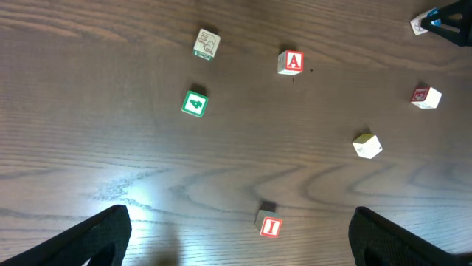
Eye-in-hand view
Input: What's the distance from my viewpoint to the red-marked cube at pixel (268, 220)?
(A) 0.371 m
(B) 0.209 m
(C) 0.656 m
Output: A
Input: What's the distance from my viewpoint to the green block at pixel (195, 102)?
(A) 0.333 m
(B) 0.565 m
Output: A
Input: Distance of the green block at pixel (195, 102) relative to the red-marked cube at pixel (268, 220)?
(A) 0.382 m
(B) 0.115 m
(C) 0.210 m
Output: C
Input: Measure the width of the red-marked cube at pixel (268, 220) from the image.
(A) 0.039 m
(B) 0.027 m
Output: A
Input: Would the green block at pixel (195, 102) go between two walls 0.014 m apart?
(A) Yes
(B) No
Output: B
